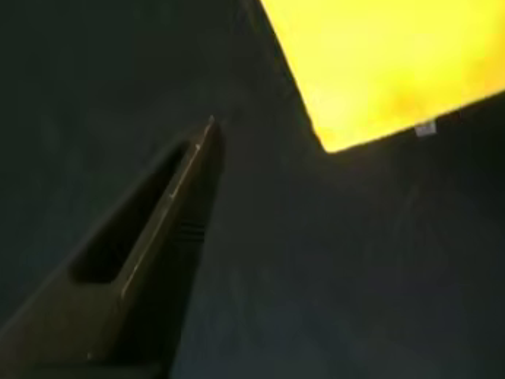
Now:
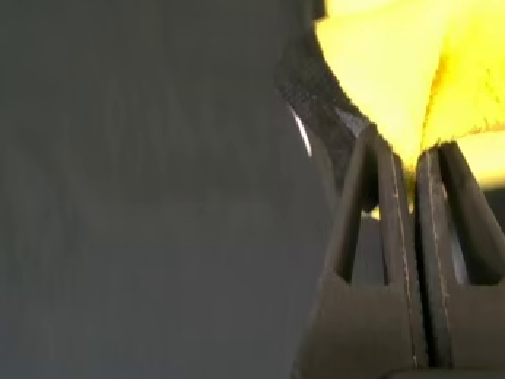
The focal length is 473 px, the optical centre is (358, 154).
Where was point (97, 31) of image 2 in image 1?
out of view
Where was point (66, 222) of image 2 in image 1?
[78, 136]
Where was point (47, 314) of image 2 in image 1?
[89, 218]
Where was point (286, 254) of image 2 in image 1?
[267, 126]
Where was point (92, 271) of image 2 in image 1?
[112, 175]
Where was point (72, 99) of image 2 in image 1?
[48, 25]
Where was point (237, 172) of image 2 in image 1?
[204, 60]
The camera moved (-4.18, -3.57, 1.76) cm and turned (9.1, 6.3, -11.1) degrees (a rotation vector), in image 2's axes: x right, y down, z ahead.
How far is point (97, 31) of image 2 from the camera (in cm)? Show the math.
In image 1: out of view, so can't triangulate
Estimated depth ≈ 20.8 cm
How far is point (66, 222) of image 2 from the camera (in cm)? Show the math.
In image 1: (78, 136)
Lens distortion: small
Corrected for the turn = (78, 136) rotated by (-9.1, -6.3, 11.1) degrees = (6, 149)
Shift in y = 149 − 222 = -73 px
Pixels from centre = 149 − 154 = -5 px
Depth = (focal length × move down − pixels from centre × move ahead) ÷ shift = (473 × (-3.57) − (-5) × 1.76) ÷ (-73) = (-1688.61 − (-8.8)) ÷ (-73) = -1679.81 ÷ (-73) = 23.0 cm
